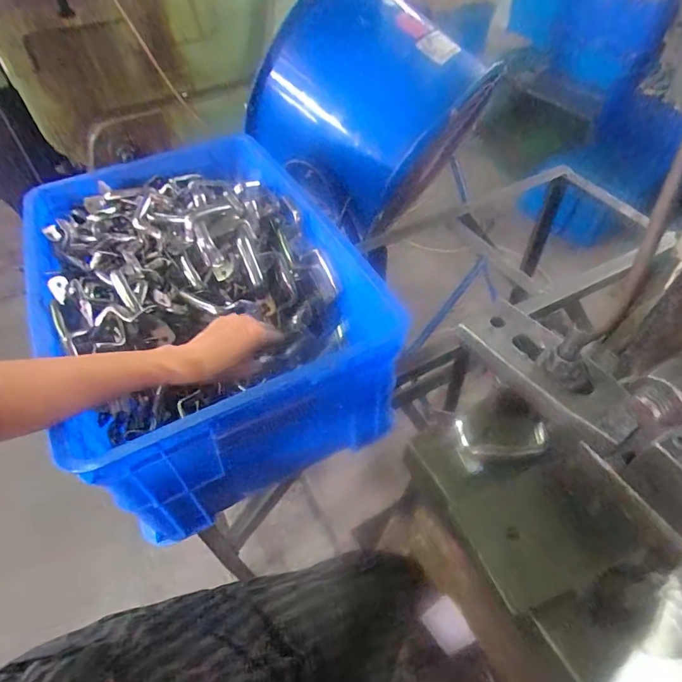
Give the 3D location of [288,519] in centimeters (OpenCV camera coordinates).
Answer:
(-12.6, 43.1, 110.9)

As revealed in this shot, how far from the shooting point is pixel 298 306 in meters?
0.61

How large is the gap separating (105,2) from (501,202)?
4.523 feet

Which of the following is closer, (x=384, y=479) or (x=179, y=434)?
(x=179, y=434)

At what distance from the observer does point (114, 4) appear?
113.3cm

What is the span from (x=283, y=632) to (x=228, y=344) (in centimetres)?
29.3

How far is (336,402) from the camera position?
1.628 feet

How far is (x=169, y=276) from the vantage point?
0.59m

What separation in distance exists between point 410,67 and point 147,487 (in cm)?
101.0

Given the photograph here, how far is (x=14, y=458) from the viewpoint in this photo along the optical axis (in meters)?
1.36

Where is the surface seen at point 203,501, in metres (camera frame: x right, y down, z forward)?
(-0.150, 0.175, 0.503)

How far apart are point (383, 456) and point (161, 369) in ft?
3.09

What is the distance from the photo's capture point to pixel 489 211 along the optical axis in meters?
1.81

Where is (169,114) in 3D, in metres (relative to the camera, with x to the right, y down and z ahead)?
(-0.545, -0.720, 1.464)

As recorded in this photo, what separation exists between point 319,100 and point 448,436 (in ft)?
2.96

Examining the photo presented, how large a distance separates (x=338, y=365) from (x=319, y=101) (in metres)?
0.82

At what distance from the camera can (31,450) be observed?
136.7 cm

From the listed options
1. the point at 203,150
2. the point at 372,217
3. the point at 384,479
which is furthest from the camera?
the point at 384,479

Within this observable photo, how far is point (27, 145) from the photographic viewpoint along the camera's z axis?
1444mm

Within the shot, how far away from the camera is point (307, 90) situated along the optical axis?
3.269ft

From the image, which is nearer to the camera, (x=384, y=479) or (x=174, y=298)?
(x=174, y=298)

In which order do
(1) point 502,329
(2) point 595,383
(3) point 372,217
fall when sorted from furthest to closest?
(3) point 372,217 → (1) point 502,329 → (2) point 595,383

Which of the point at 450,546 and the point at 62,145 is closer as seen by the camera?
the point at 450,546
